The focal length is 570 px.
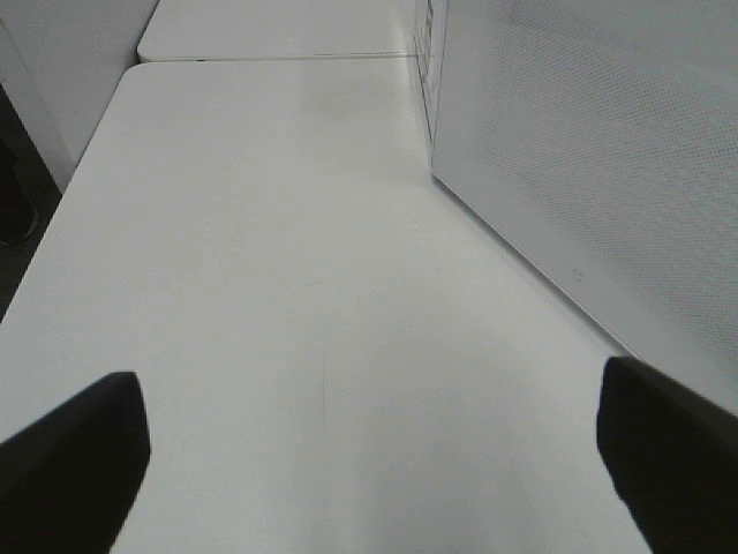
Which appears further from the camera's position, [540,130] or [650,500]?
[540,130]

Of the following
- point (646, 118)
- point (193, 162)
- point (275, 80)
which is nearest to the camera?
point (646, 118)

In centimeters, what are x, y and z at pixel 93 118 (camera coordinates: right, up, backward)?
(-28.5, 14.0, -59.9)

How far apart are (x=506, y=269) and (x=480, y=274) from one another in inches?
0.89

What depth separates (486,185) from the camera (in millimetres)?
468

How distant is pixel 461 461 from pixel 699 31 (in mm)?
267

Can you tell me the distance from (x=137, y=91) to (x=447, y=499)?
54.9 centimetres

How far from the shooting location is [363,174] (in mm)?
549

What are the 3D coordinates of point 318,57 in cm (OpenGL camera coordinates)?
(-5.9, 23.9, -70.2)

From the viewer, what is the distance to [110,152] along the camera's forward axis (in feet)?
1.893

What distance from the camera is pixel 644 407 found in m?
0.103

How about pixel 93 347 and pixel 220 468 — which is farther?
pixel 93 347

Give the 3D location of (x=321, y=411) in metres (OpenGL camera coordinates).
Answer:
(-0.031, -0.106, -0.381)

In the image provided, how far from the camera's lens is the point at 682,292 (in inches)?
13.25

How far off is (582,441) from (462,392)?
0.080m

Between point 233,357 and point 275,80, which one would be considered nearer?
point 233,357

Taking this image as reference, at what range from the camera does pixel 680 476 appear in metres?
0.094

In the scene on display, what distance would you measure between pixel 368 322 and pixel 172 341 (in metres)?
0.145

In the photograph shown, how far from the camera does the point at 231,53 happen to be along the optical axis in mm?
708

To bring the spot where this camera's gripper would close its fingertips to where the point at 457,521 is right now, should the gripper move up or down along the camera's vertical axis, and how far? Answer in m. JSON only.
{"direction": "down", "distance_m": 0.124}

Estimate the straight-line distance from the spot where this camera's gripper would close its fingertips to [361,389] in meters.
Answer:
0.278

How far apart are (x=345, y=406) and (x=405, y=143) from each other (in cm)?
29.8

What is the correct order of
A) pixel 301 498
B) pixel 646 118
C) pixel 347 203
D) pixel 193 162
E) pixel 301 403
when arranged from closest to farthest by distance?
pixel 646 118
pixel 301 498
pixel 301 403
pixel 347 203
pixel 193 162

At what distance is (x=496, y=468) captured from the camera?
35.4 cm

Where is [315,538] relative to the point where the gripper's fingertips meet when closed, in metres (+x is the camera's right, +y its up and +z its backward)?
(-0.029, -0.131, -0.206)

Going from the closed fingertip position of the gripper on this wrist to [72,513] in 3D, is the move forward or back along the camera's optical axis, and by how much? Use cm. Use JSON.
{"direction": "back", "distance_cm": 2.7}

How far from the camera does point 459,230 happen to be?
497mm
